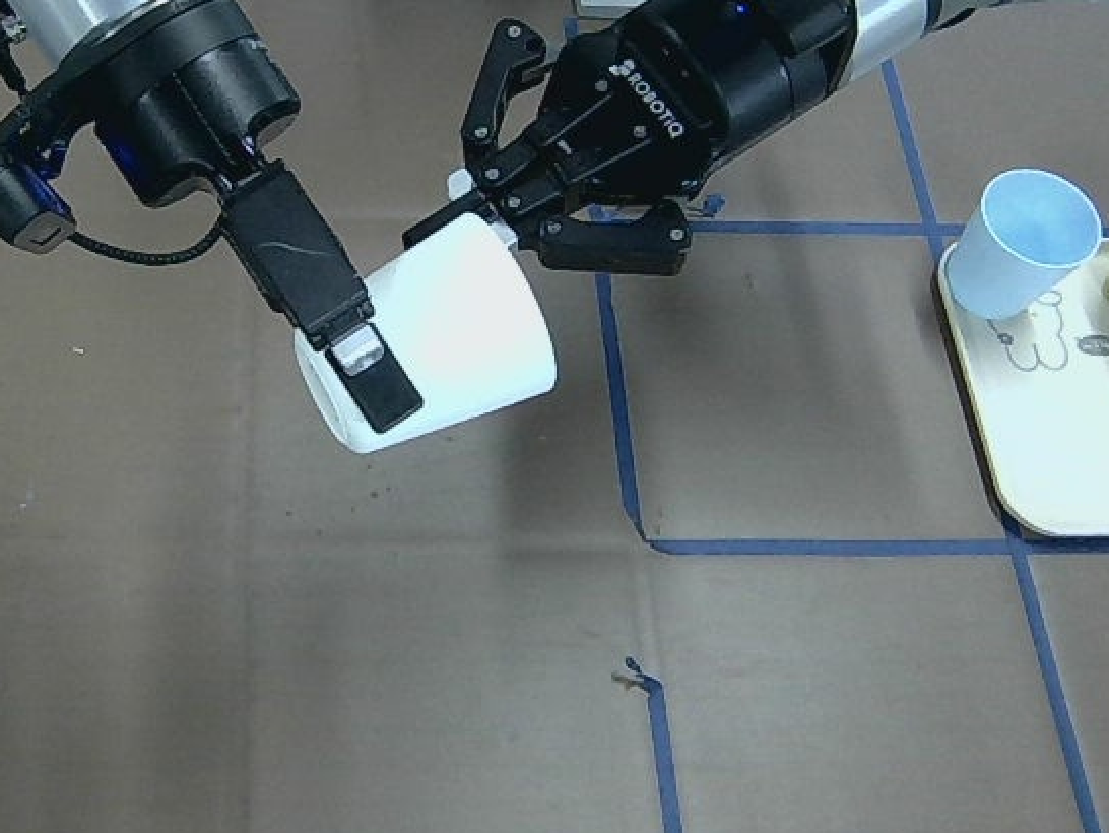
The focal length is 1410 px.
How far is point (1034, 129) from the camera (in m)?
1.043
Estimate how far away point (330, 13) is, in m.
1.073
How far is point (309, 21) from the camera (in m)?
1.064
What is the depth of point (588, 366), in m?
0.925
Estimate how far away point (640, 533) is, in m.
0.866
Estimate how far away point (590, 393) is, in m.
0.915
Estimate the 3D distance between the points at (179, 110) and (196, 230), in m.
0.441
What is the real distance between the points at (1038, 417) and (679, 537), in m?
0.258
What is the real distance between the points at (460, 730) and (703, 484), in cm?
22.3
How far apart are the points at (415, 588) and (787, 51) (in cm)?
41.1
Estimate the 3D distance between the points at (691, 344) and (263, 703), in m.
0.368
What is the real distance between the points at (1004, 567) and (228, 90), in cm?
60.8
